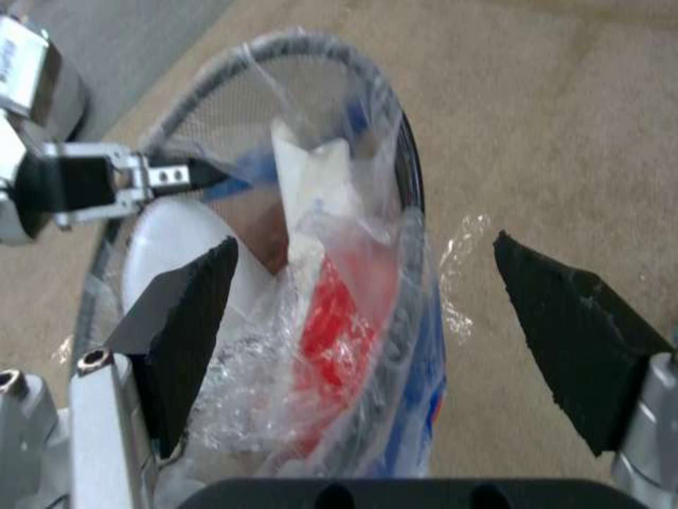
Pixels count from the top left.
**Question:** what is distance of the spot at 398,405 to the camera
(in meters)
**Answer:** 0.142 m

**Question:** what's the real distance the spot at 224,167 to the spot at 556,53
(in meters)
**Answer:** 0.720 m

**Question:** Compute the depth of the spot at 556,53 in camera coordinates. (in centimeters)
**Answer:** 68.7 cm

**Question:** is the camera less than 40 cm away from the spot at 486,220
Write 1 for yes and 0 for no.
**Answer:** 0

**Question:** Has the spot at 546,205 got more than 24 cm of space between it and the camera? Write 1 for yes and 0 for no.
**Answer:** 1

